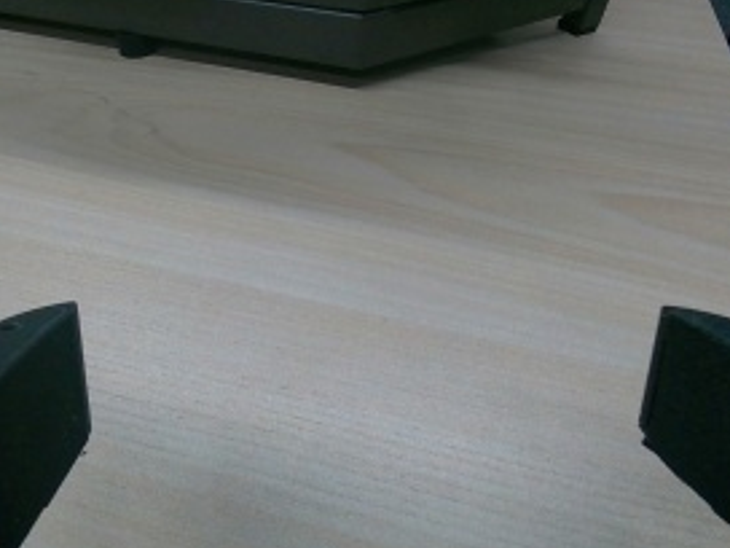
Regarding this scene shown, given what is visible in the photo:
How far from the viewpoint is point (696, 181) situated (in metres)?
0.24

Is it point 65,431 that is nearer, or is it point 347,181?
point 65,431

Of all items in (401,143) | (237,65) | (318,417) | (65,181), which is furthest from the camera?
(237,65)

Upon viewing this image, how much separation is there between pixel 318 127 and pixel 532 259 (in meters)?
0.10

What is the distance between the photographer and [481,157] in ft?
0.79

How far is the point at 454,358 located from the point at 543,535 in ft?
0.17

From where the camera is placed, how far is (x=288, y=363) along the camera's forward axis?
0.530ft

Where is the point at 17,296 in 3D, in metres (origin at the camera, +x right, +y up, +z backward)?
(-0.106, -0.007, -0.168)

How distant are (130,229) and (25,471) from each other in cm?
13.6

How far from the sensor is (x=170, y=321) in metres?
0.17

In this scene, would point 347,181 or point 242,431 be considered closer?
point 242,431

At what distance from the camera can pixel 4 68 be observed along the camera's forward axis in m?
0.26

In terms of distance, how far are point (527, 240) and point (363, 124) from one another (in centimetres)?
8.8

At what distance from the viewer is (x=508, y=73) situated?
29.4cm

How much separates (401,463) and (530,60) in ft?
0.77

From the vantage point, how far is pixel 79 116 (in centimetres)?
23.8

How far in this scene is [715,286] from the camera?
0.20 metres

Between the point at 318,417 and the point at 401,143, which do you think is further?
the point at 401,143

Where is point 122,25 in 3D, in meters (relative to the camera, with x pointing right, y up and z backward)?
(-0.119, 0.122, -0.275)

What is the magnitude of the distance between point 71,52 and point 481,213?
21.7 cm

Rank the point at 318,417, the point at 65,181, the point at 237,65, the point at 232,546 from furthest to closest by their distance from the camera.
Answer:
the point at 237,65, the point at 65,181, the point at 318,417, the point at 232,546

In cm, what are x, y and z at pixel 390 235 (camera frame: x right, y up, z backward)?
(0.8, 1.3, -20.3)

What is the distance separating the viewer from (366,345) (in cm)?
16.9
